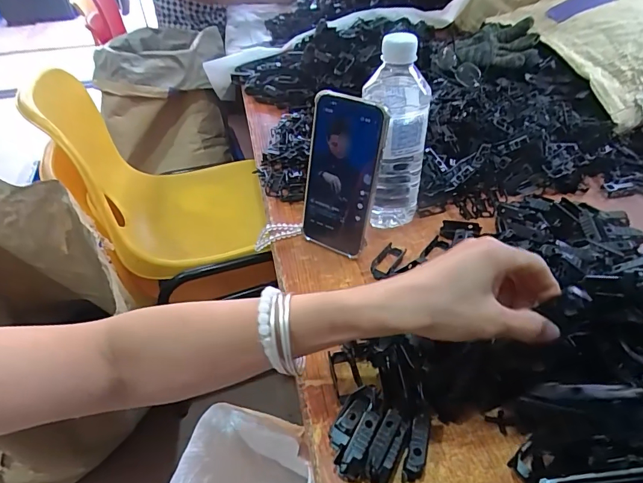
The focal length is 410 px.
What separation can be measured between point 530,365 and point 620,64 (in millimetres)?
540

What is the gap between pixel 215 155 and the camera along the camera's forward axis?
114.4 centimetres

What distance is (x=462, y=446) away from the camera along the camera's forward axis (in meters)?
0.314

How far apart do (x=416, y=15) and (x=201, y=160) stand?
64.2 cm

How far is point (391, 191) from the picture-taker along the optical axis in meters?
0.478

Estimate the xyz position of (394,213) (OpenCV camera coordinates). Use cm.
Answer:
(8.9, -3.5, 50.5)

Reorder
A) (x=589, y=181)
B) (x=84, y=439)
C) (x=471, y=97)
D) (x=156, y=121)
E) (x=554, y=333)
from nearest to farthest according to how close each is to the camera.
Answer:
(x=554, y=333) < (x=589, y=181) < (x=471, y=97) < (x=84, y=439) < (x=156, y=121)

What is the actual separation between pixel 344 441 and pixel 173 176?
2.487 ft

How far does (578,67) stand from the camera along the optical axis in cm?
63.1

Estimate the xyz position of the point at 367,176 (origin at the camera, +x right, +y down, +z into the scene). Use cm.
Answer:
(4.6, -6.6, 41.8)

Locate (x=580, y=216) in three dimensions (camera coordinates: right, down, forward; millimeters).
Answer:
(280, -27, 447)

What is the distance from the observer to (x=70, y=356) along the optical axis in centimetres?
26.5

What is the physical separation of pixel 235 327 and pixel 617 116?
0.621 meters

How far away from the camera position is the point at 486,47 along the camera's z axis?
2.416 ft

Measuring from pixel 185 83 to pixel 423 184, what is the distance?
0.721m

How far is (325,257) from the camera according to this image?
0.473m

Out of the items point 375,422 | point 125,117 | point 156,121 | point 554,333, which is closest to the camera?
point 554,333

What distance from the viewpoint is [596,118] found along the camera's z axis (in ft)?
1.966

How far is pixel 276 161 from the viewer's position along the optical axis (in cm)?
61.7

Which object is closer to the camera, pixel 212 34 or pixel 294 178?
pixel 294 178

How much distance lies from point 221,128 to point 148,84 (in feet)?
0.801

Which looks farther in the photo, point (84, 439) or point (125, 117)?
point (125, 117)

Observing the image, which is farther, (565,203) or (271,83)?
(271,83)
